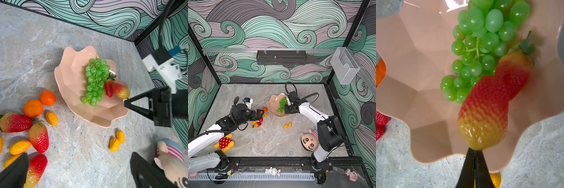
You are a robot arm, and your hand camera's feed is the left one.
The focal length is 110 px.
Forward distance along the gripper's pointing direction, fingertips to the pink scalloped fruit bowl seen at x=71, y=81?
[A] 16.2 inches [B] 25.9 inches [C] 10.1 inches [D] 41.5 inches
[C] 10.1 inches
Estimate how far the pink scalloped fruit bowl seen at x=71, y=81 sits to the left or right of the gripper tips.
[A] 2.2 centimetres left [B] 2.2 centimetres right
[A] 2.2 centimetres left
